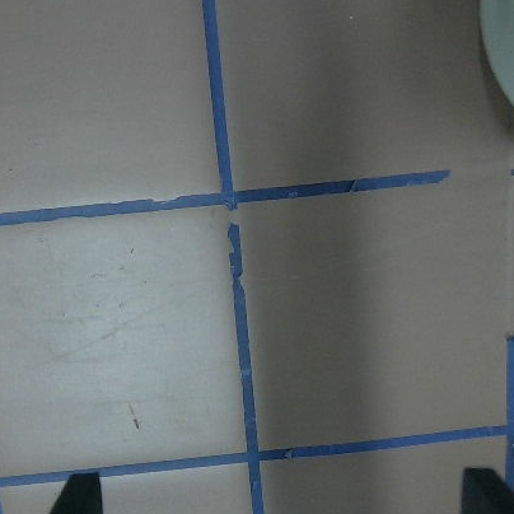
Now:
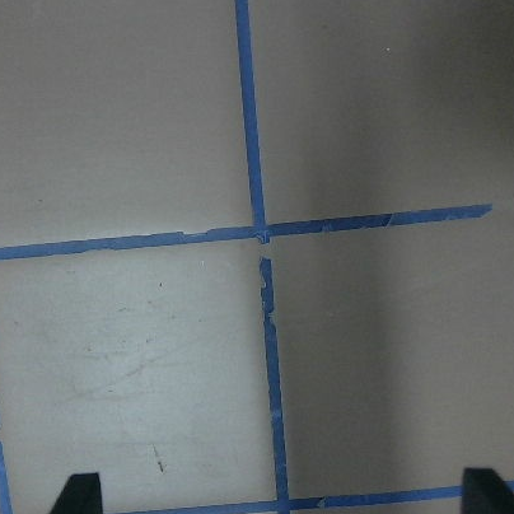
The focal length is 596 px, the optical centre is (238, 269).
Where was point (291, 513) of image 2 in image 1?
[261, 463]
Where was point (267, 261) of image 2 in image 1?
[235, 227]
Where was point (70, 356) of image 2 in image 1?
[45, 321]
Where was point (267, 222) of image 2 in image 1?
[235, 188]
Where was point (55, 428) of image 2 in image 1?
[33, 389]
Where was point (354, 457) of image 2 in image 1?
[319, 410]
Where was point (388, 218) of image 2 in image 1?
[351, 184]
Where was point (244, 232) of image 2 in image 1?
[213, 199]
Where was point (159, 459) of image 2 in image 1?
[135, 417]
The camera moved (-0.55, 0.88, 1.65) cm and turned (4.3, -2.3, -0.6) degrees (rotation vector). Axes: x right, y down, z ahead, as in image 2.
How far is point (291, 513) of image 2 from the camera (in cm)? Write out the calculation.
Same point in image 1: (261, 463)
Lens distortion: small
With the camera's turn undone = (261, 463) rotated by (-4.3, 2.3, 0.6) degrees = (284, 515)
Shift in x = 284 - 291 = -7 px, too small to triangulate
Depth by eye ~ 51.3 cm
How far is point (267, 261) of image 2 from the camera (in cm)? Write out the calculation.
Same point in image 1: (235, 227)
Lens distortion: small
With the camera's turn undone = (235, 227) rotated by (-4.3, 2.3, 0.6) degrees = (259, 272)
Shift in y = 272 - 261 = 11 px
Pixels from centre = 272 - 269 = 3 px
Depth = (focal length * move down - pixels from centre * move ahead) / shift = (596 * 0.88 - 3 * 1.65) / 11 = (524.48 - 4.95) / 11 = 519.53 / 11 = 47.2 cm
